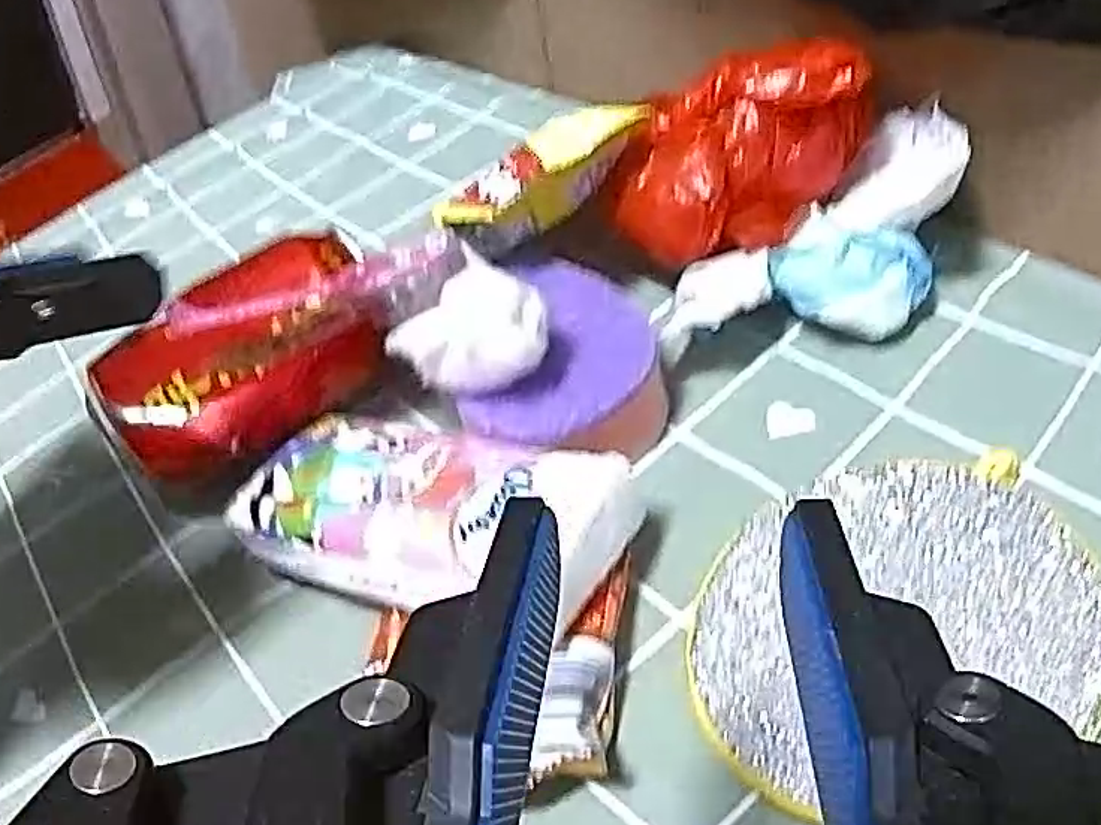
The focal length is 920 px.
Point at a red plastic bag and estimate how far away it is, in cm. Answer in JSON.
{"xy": [759, 139], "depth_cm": 31.3}
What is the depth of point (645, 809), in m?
0.189
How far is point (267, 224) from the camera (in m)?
0.431
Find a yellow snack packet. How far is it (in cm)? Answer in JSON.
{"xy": [551, 172], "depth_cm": 30.7}
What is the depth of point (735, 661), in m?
0.211
